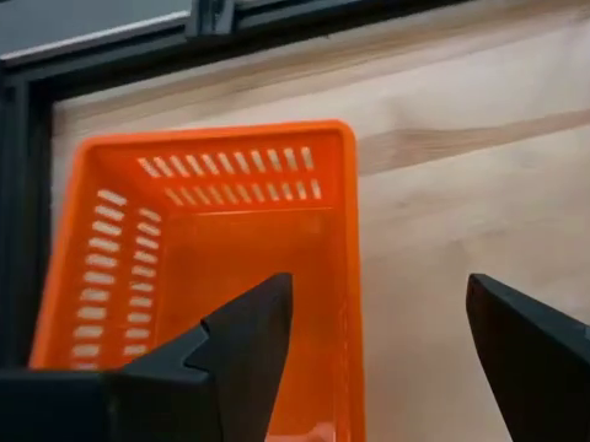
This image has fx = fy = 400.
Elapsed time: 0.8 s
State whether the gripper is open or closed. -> The gripper is open.
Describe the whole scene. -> An orange plastic basket with slotted sides sits on a light wooden surface, and it looks mostly empty. Two dark gripper fingers reach in from the bottom of the view. A dark frame runs along the top and left edges.
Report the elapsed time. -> The elapsed time is 0.8 s.
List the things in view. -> Orange basket, wooden surface, black gripper fingers, dark frame
camera to the orange basket at pixel [207, 265] distance pls
I need it in inches. Tell me briefly. -> Its depth is about 7.8in.
